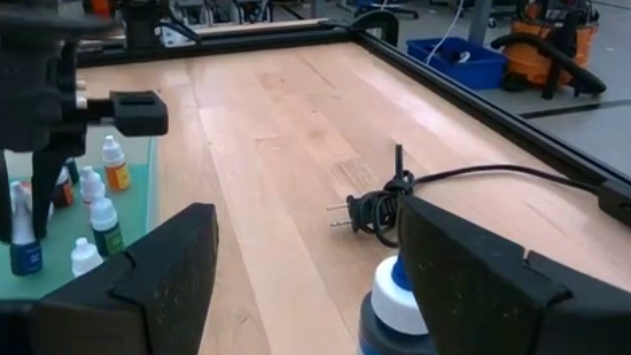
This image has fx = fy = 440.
- Report the distance the blue-tipped bottle at pixel x=26, y=248 lies ahead of the fingertips along the gripper's heading. Give it in cm.
- Looks like 14 cm.
- I need to center on the blue-tipped bottle at pixel x=26, y=248. Shift left or right?
- left
- Teleop check: in the wrist view, should I jog up or down to line up with the blue-tipped bottle at pixel x=26, y=248, and how far (cm)?
- Roughly 11 cm down.
